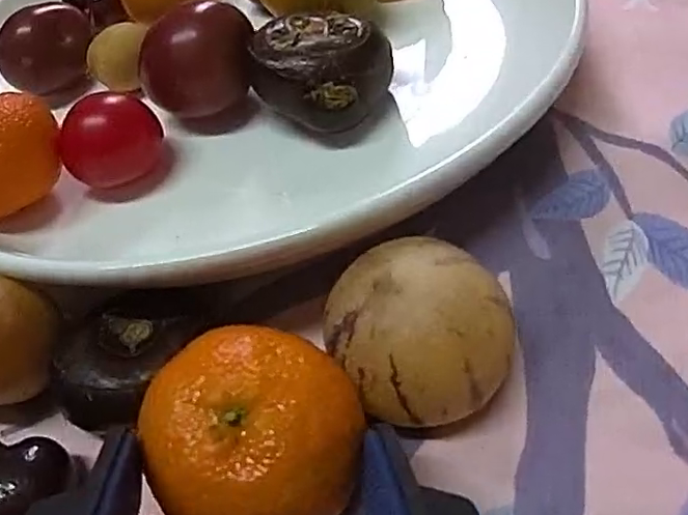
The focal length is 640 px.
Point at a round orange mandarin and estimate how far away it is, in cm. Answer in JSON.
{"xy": [251, 440], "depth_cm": 11.1}
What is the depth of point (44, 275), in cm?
14.9
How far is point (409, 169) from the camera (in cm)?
17.5
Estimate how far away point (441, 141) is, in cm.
17.7
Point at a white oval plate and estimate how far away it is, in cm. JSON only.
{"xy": [483, 104], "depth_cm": 17.9}
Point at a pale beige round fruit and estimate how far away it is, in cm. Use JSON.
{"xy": [420, 334], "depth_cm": 12.0}
